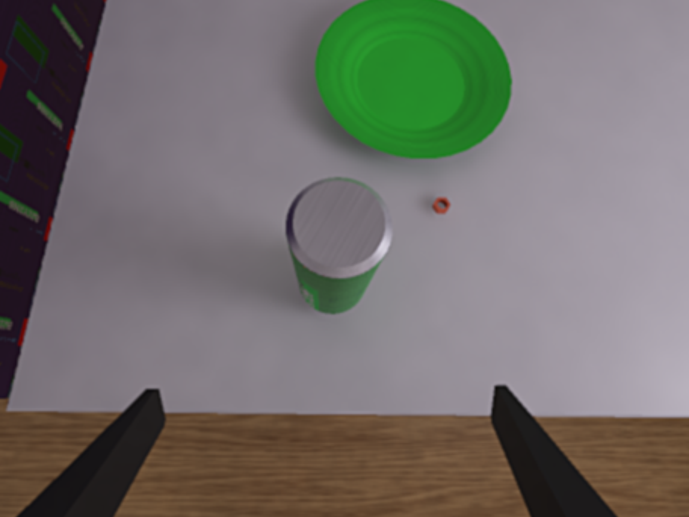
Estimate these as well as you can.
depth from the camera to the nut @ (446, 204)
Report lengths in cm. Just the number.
34.3

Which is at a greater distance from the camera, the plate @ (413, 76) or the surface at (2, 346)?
surface at (2, 346)

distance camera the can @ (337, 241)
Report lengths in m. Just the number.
0.193

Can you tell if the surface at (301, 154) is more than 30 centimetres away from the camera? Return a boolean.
true

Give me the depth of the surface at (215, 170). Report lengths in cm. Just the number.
34.5

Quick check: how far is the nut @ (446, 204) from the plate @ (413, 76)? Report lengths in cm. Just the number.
13.3

